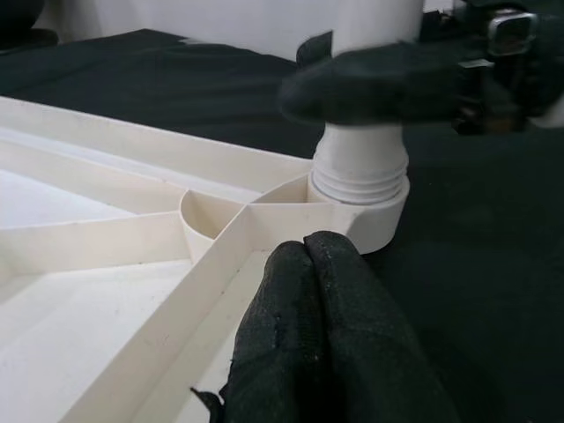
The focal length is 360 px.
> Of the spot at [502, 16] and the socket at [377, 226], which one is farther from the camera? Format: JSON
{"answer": "socket at [377, 226]"}
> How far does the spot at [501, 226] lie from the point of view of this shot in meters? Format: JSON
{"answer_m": 0.253}
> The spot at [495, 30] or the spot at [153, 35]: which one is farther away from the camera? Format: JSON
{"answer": "spot at [153, 35]"}
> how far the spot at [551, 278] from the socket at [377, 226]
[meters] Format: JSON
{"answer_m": 0.115}
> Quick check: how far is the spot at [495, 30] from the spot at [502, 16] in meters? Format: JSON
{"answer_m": 0.005}
